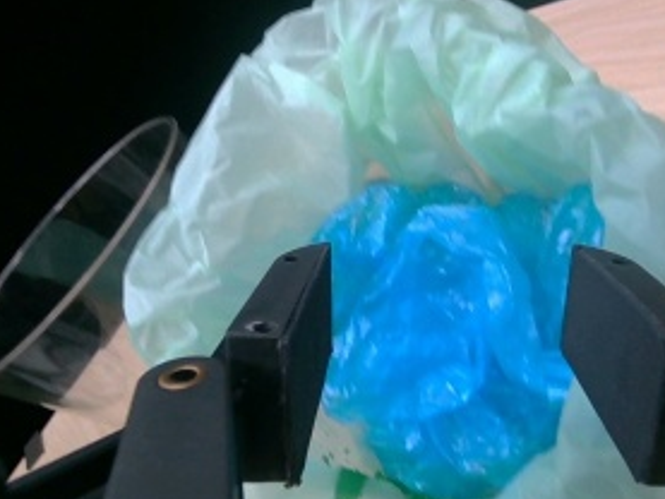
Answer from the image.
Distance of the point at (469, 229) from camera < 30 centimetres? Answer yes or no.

Yes.

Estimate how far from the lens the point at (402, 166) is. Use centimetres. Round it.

Approx. 21 centimetres.

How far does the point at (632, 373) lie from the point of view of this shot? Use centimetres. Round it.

Approx. 8 centimetres.

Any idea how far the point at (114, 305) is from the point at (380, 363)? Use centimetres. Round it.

Approx. 13 centimetres.

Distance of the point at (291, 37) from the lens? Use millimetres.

Approx. 222 millimetres.

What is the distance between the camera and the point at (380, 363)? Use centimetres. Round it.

Approx. 18 centimetres.

